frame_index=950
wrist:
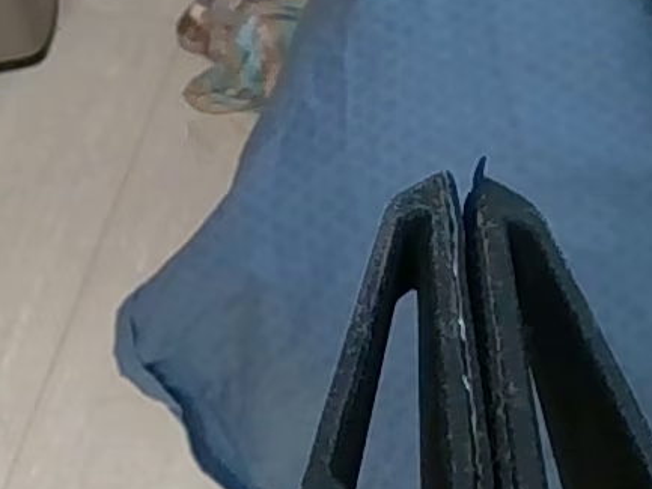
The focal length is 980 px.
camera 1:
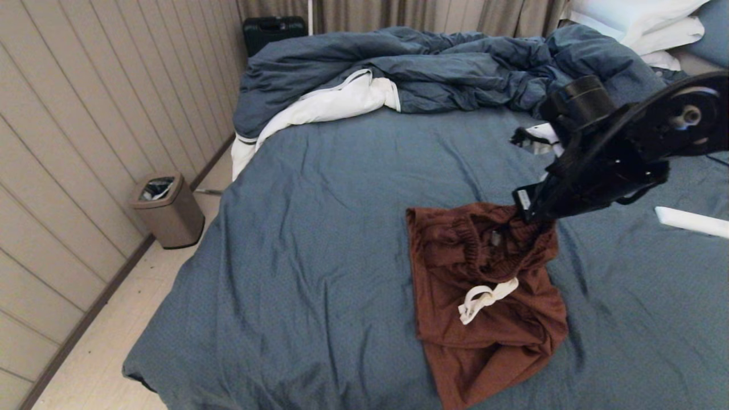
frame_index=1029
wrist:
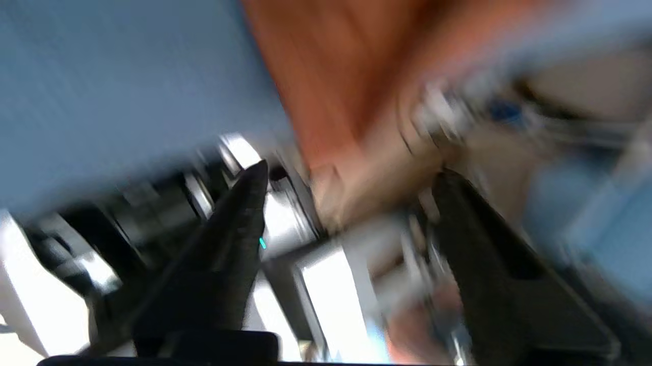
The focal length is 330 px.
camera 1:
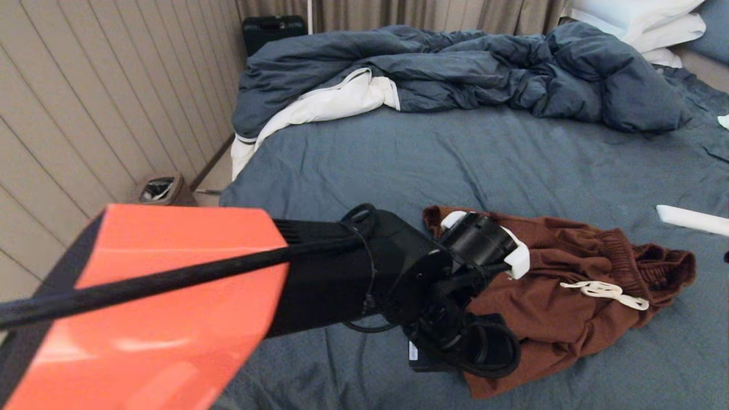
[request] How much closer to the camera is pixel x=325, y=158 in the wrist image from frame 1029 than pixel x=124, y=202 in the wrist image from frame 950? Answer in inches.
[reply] 38.7
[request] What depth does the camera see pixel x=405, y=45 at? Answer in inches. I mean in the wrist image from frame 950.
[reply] 14.0
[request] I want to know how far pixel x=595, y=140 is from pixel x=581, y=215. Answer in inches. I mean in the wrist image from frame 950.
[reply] 1.1
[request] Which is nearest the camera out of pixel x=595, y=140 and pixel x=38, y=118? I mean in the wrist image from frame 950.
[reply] pixel x=595, y=140
